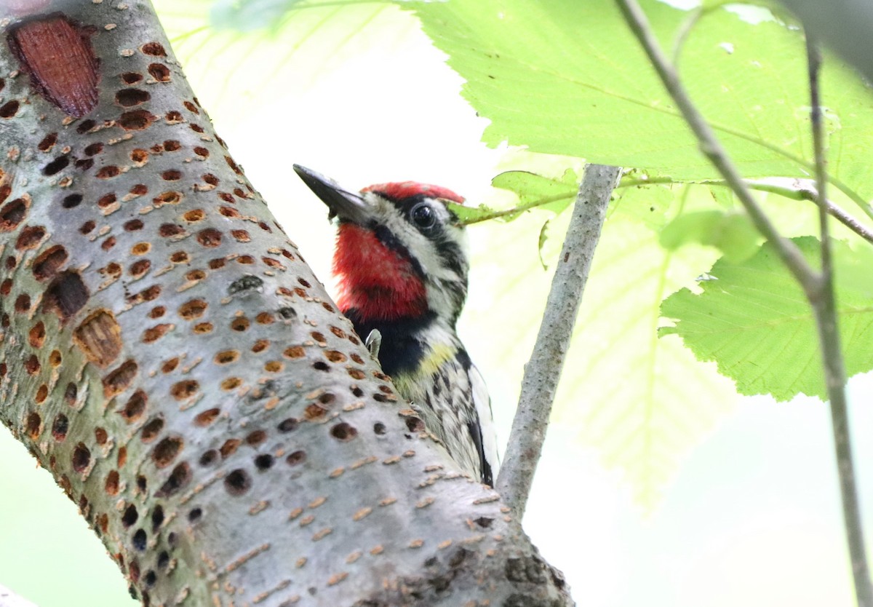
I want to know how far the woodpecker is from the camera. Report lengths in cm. 44.5 centimeters
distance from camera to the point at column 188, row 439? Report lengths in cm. 26.8 centimeters
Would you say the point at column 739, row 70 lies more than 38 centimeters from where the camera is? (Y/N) N
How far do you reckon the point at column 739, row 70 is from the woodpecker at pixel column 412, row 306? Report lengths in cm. 18.2 centimeters
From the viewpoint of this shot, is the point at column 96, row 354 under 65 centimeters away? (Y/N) Y
